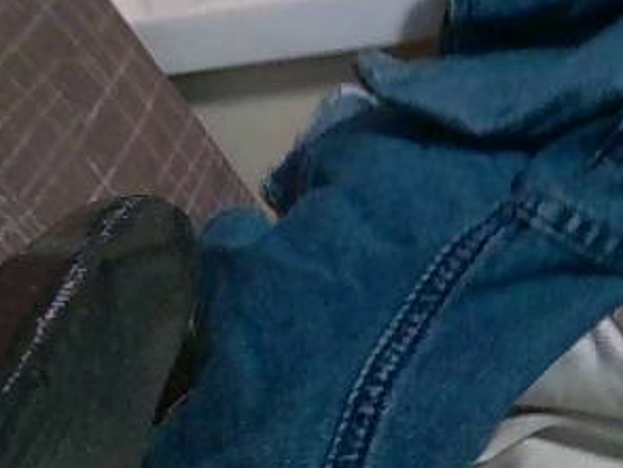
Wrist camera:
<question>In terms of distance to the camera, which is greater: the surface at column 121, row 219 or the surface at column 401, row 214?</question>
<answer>The surface at column 401, row 214.</answer>
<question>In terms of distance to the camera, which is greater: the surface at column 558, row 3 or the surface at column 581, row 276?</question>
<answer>The surface at column 558, row 3.</answer>
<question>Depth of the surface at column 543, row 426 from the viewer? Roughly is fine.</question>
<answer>Around 234 mm.</answer>
